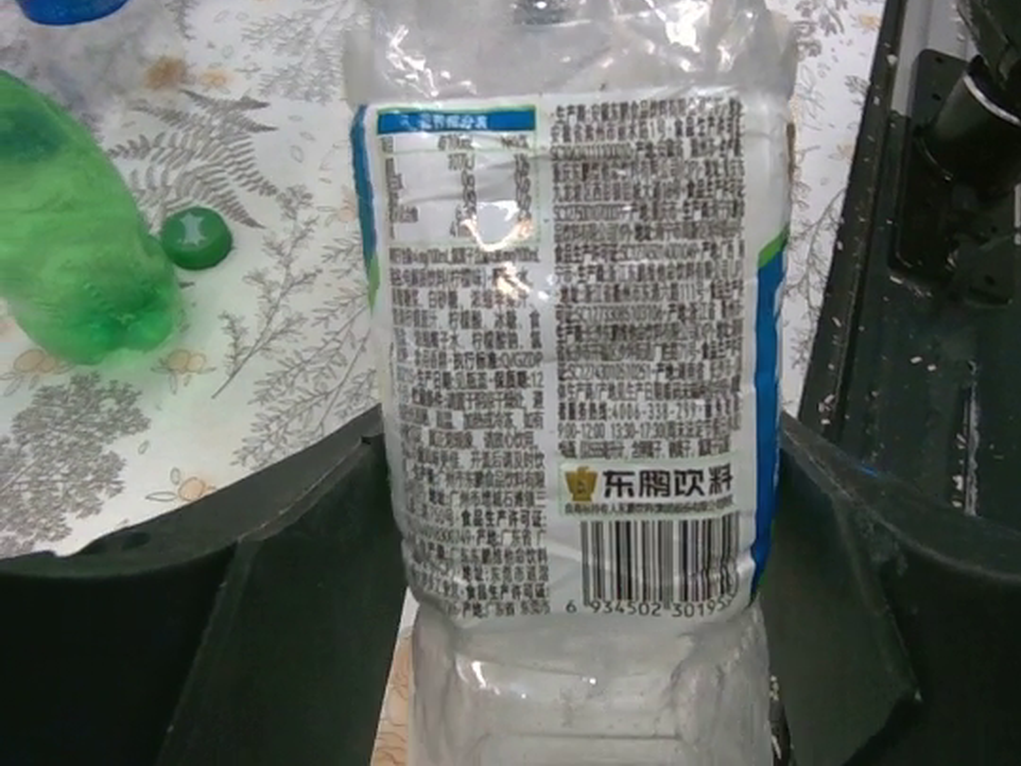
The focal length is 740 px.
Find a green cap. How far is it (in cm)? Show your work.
Pixel: (195, 237)
Edge pixels: (182, 209), (210, 265)
Span in pixels = sqrt((210 - 182)**2 + (265 - 209)**2) = 63 px
True span ~ 3.0 cm
Distance = focal length * true span / span in pixels = 740 * 3.0 / 63 = 35.2 cm
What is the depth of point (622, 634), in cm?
9.7
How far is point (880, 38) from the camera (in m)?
0.522
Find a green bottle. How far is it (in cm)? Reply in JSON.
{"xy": [89, 288], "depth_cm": 27.4}
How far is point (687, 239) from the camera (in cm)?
9.3
